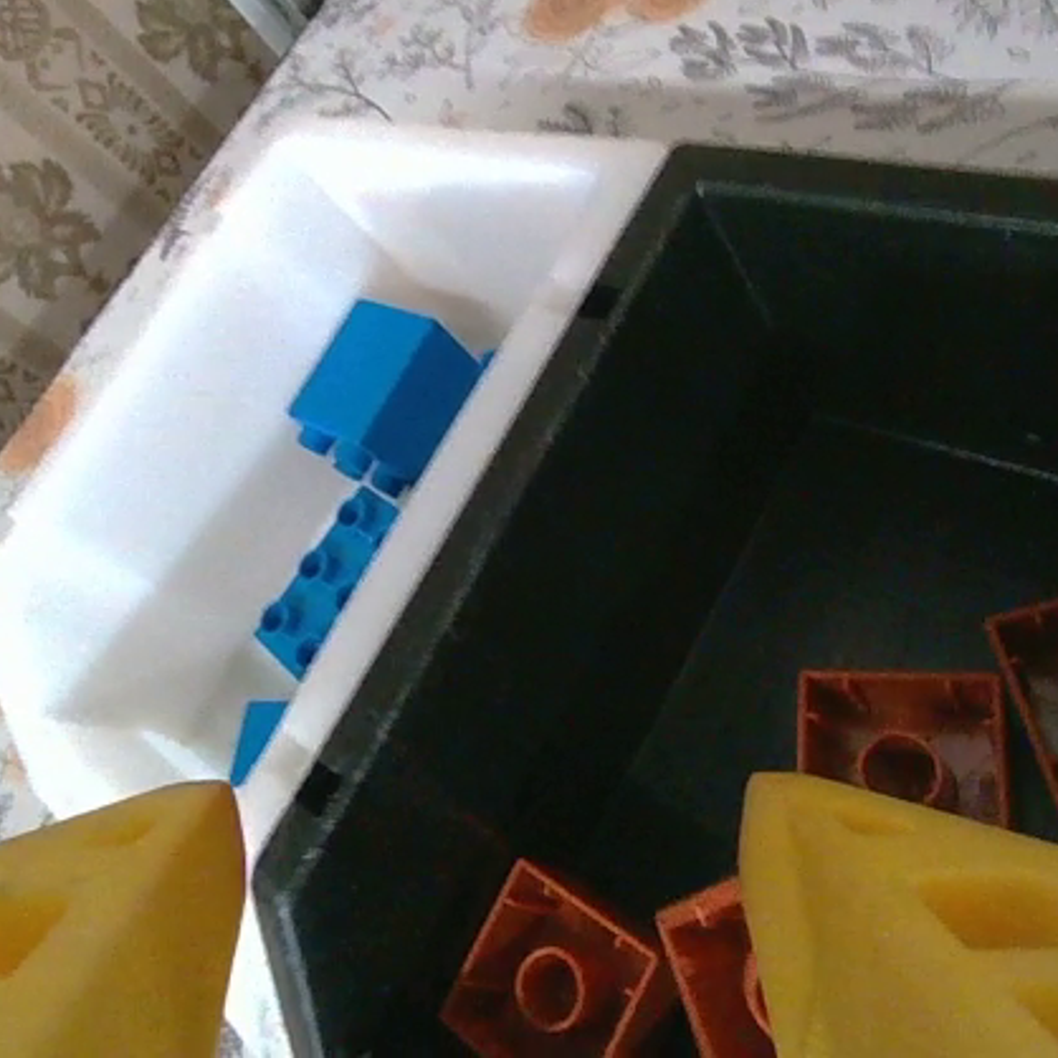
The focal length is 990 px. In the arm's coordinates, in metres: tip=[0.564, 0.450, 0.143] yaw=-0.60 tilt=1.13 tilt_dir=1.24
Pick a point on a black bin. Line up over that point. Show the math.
Black bin: pixel (727, 403)
Where the gripper would land: (804, 970)
Error right in the picture ~ 0.015 m, ignoring height (the point only appears left of the landing spot because of the viewpoint)
Error up in the picture ~ 0.091 m
Picture right, in the arm's axes = (cos(yaw), sin(yaw)) = (cos(-0.60), sin(-0.60)) = (0.825, -0.565)
Picture up, in the arm's axes = (-sin(yaw), cos(yaw)) = (0.565, 0.825)
Move = error right * picture right + error up * picture up = 0.015 * (0.825, -0.565) + 0.091 * (0.565, 0.825) = (0.064, 0.067) m
New position = tip + move = (0.564, 0.450) + (0.064, 0.067) = (0.628, 0.517) m
Distance to move = sqrt(0.064**2 + 0.067**2) = 0.093 m
Lined up already (within 0.02 m)? 0.093 >= 0.02, so no
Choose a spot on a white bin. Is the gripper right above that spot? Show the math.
White bin: pixel (148, 555)
Where the gripper would land: (804, 970)
Error right in the picture ~ -0.133 m
Error up in the picture ~ 0.099 m
Picture right, in the arm's axes = (cos(yaw), sin(yaw)) = (cos(-0.60), sin(-0.60)) = (0.825, -0.565)
Picture up, in the arm's axes = (-sin(yaw), cos(yaw)) = (0.565, 0.825)
Move = error right * picture right + error up * picture up = -0.133 * (0.825, -0.565) + 0.099 * (0.565, 0.825) = (-0.054, 0.157) m
New position = tip + move = (0.564, 0.450) + (-0.054, 0.157) = (0.510, 0.607) m
Distance to move = sqrt((-0.054)**2 + 0.157**2) = 0.166 m
Lined up (within 0.02 m)? 0.166 >= 0.02, so no
